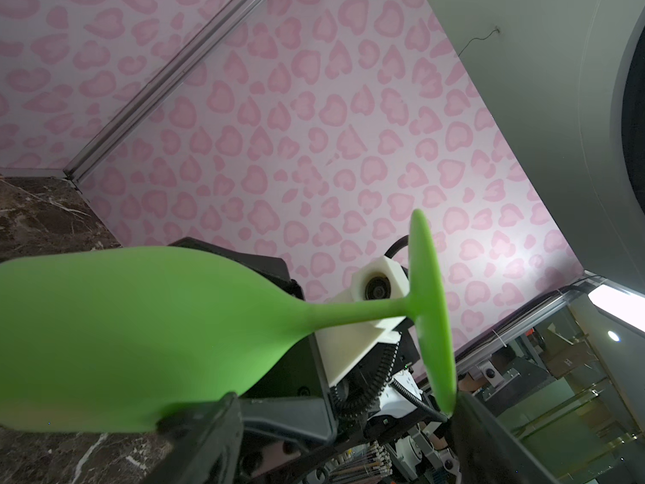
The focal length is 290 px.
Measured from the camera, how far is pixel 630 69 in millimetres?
1483

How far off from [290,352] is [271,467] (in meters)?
0.056

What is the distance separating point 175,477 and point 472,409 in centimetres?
7.6

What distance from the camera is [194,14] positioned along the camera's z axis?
640mm

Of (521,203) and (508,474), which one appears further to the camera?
(521,203)

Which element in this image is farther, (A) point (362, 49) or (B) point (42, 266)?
(A) point (362, 49)

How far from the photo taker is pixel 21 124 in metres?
0.599

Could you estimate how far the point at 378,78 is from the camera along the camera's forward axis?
2.318 ft

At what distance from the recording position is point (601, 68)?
1.506 meters

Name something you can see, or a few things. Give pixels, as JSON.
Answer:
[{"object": "glass", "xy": [124, 334]}]

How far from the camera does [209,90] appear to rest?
2.441 feet

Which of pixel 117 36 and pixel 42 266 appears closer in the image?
pixel 42 266

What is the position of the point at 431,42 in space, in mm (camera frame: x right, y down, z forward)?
(267, -454, 679)

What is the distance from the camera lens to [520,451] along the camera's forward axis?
0.207ft

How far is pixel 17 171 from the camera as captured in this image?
666 millimetres

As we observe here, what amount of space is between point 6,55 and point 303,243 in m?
0.609

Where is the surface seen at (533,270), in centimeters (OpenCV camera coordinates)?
(58.6, 7.3, 74.8)

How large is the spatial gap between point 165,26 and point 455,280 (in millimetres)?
884
